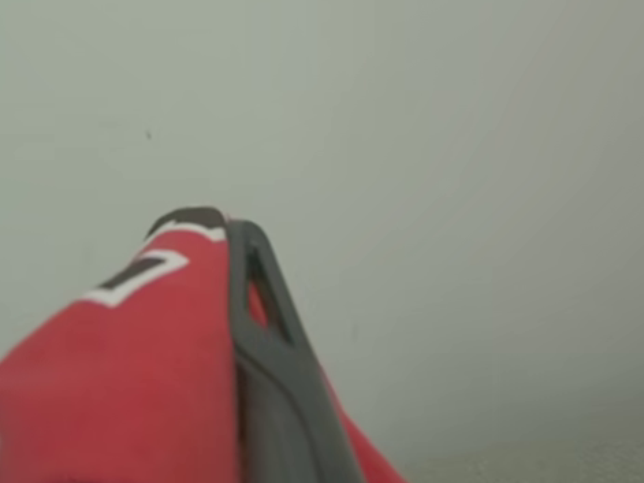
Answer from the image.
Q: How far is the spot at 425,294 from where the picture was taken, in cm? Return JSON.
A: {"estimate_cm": 73.1}
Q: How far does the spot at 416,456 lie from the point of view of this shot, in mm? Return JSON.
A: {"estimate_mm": 780}
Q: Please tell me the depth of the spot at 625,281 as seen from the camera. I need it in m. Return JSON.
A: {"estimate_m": 0.765}
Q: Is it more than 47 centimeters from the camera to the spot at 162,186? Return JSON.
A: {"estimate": true}
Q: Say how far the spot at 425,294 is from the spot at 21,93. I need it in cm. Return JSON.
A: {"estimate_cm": 46.0}
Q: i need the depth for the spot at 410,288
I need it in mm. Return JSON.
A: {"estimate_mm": 727}
